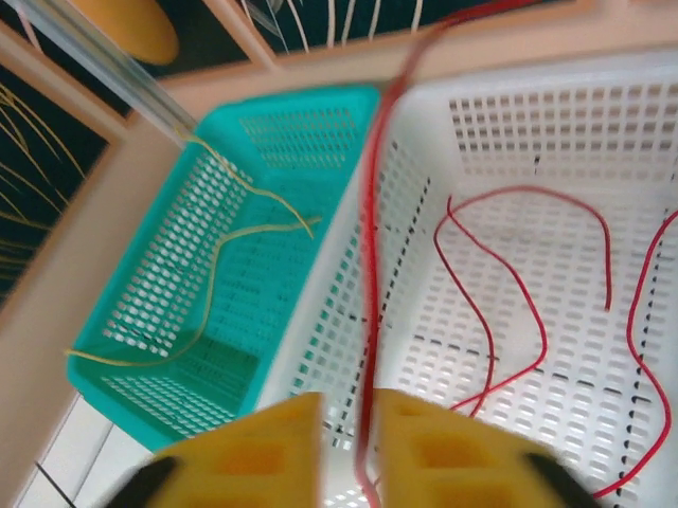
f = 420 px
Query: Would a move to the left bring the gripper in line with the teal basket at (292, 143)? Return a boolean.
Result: True
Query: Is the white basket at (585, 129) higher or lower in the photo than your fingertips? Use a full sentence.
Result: The white basket at (585, 129) is higher in the photo.
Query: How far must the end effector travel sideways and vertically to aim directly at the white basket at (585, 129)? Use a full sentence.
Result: For a straight-on approach to the white basket at (585, 129), shift the end effector 0.180 m right and 0.021 m up.
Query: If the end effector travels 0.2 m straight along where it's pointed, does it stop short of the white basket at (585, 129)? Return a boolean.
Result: True
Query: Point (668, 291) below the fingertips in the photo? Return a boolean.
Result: False.
